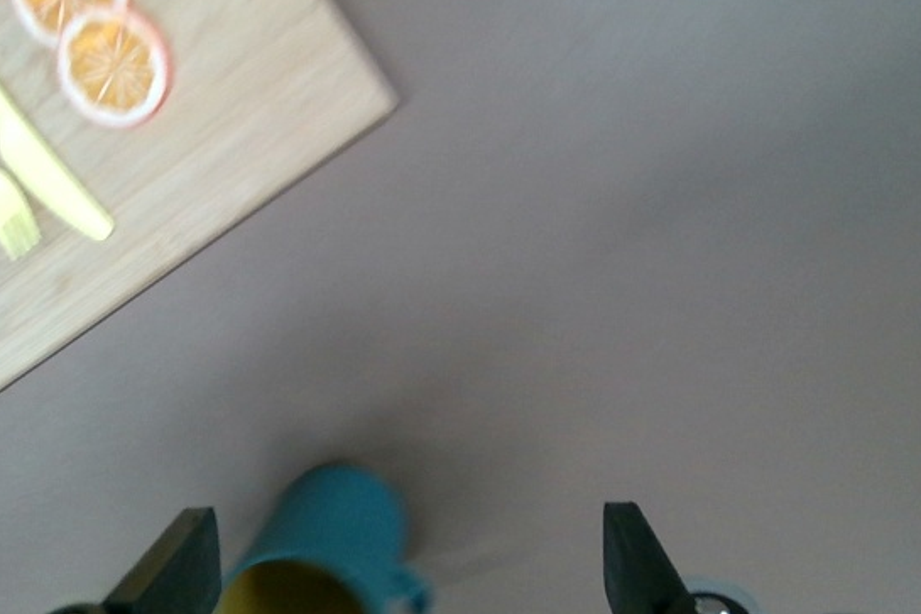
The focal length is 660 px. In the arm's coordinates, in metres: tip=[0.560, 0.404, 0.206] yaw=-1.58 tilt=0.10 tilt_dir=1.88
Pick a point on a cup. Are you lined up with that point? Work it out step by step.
Cup: pixel (316, 589)
Going straight down, the gripper lands at: (467, 333)
Gap right in the image: about -0.081 m
Gap up in the image: about -0.132 m
Image right, in the arm's axes = (cos(yaw), sin(yaw)) = (cos(-1.58), sin(-1.58)) = (-0.009, -1.000)
Image up, in the arm's axes = (-sin(yaw), cos(yaw)) = (1.000, -0.009)
Move = gap right * image right + gap up * image up = -0.081 * (-0.009, -1.000) + (-0.132) * (1.000, -0.009) = (-0.131, 0.082) m
Target = tip + move = (0.560, 0.404) + (-0.131, 0.082) = (0.429, 0.486) m
Distance to move = sqrt((-0.131)^2 + 0.082^2) = 0.155 m
Lined up (within 0.02 m)? 0.155 >= 0.02, so no
